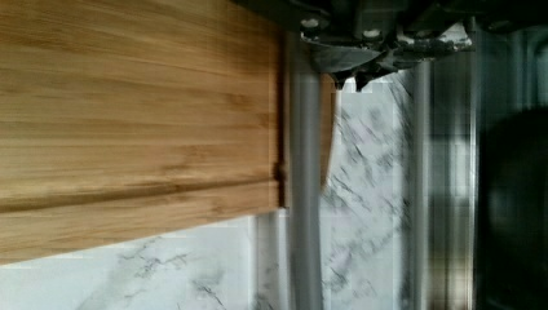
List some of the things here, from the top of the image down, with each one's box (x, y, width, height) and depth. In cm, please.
- wooden cutting board: [0, 0, 282, 264], 13.6 cm
- metal rod: [286, 34, 37, 276], 18.1 cm
- metal rod: [412, 62, 20, 248], 34.2 cm

